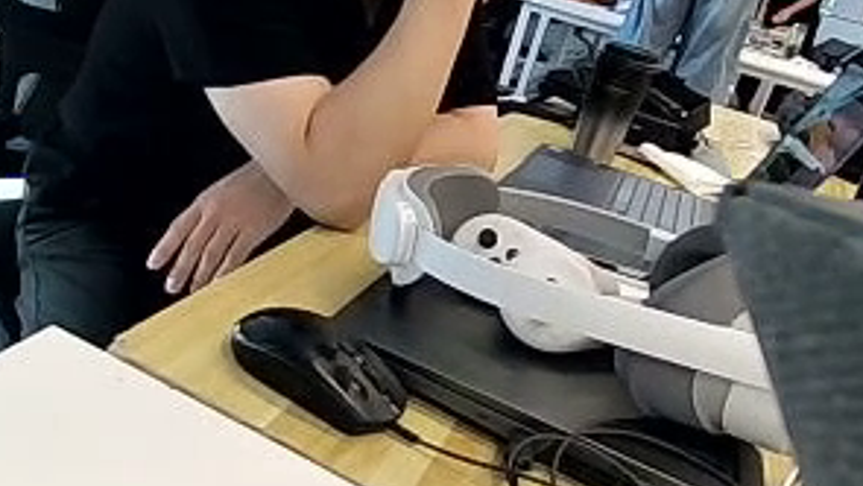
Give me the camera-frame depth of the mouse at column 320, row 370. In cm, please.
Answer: 47.6 cm.
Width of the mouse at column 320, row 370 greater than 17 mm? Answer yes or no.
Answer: Yes.
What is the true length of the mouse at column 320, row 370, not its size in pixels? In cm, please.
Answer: 10.4 cm.
